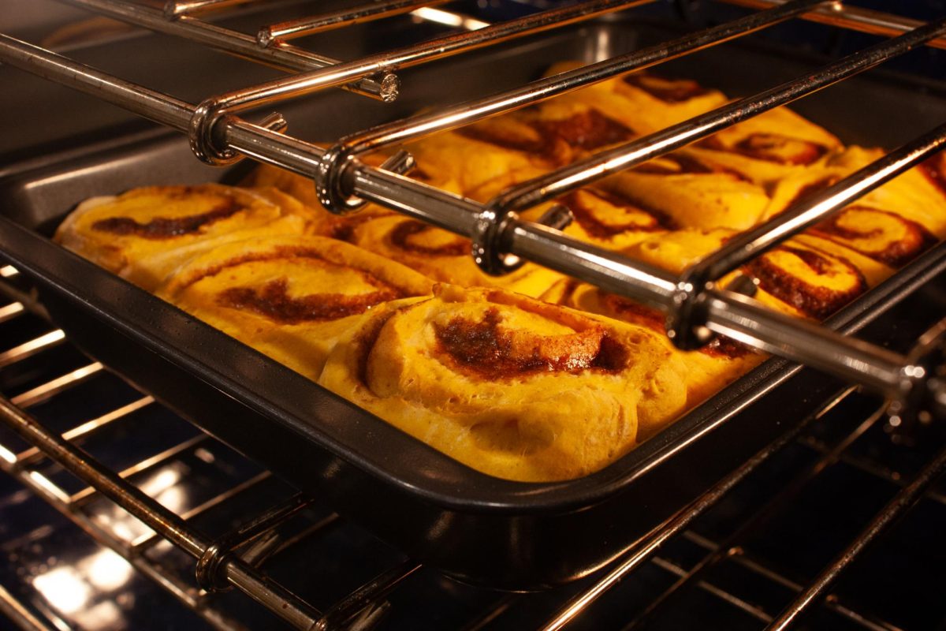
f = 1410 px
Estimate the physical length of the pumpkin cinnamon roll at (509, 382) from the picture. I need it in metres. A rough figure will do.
0.09
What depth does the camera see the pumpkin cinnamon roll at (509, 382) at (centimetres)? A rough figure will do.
34
